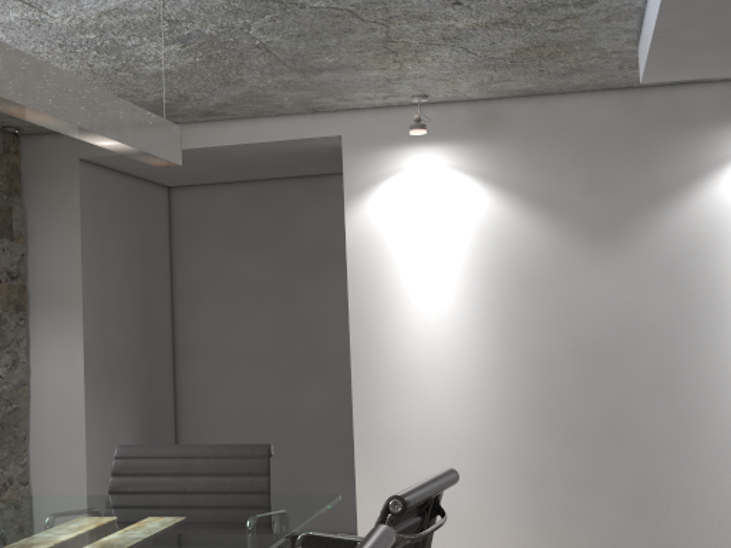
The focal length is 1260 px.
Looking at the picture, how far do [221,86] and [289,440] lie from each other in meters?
2.70

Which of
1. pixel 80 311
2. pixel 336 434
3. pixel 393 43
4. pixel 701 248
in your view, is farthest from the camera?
pixel 336 434

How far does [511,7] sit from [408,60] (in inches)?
30.9

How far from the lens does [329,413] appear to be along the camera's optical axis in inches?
281

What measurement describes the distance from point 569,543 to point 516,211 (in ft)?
4.75

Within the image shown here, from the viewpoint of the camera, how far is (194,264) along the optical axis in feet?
23.9

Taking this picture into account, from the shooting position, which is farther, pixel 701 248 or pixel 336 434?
pixel 336 434

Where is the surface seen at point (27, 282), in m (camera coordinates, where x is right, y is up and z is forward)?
(-1.64, -0.04, 6.01)

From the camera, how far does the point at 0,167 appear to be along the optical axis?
227 inches

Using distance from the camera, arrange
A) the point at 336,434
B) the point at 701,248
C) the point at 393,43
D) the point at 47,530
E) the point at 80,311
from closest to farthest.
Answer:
the point at 47,530 → the point at 393,43 → the point at 701,248 → the point at 80,311 → the point at 336,434

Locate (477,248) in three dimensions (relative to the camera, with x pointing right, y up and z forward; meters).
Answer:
(0.49, 0.12, 5.66)

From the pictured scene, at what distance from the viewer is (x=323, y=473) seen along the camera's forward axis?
712 centimetres

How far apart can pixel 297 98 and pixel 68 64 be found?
1.21m

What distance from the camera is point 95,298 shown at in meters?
6.14

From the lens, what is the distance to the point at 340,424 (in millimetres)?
7117

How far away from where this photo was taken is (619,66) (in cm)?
508

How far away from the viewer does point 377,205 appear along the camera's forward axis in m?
5.74

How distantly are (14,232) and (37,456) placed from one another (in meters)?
1.08

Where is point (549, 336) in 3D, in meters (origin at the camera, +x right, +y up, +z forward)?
(0.80, -0.27, 5.59)

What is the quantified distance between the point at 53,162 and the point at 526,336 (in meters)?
2.39

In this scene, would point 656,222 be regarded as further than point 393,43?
Yes

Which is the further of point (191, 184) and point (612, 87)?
point (191, 184)

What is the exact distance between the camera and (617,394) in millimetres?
5541
